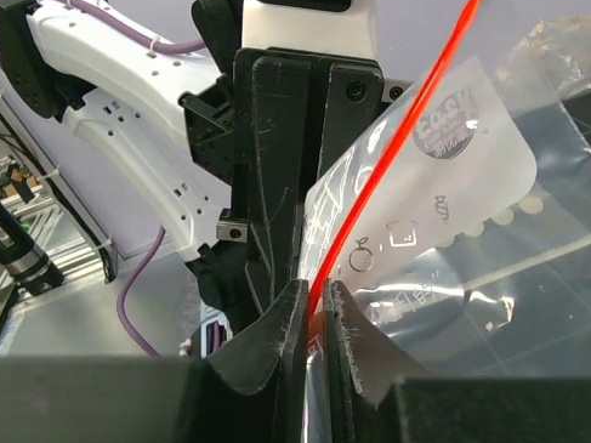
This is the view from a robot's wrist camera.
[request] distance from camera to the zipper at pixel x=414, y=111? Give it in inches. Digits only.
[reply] 6.1
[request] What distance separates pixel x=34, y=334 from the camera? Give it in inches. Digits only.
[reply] 31.2
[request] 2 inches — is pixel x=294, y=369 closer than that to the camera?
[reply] No
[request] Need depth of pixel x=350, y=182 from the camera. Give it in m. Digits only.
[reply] 0.164
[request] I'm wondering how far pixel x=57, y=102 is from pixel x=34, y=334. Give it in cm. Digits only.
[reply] 48.7
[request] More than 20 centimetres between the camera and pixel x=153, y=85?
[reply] Yes
